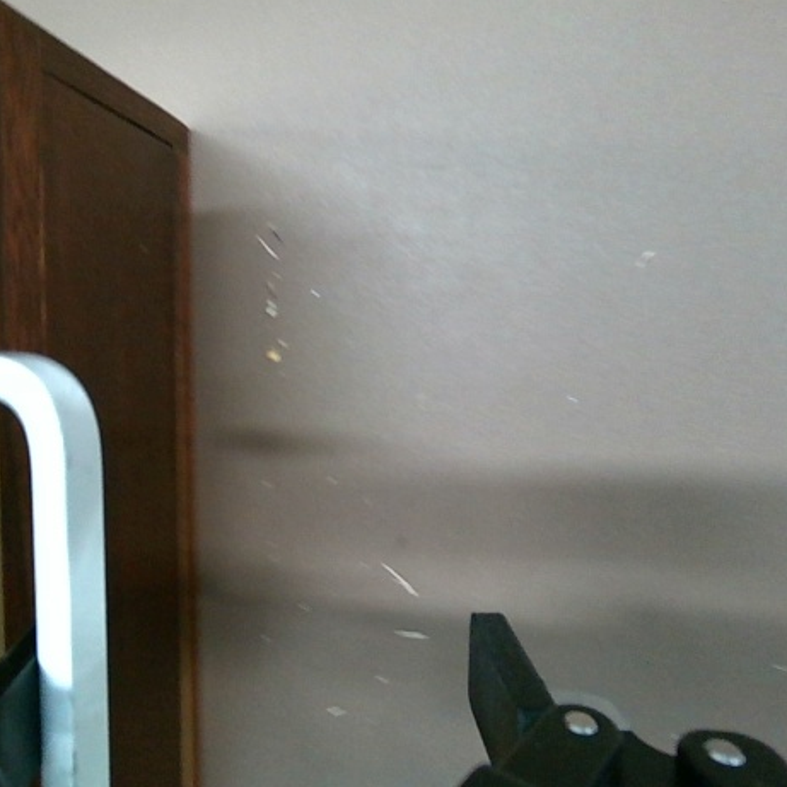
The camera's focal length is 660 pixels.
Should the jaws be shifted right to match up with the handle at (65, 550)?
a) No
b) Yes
a) No
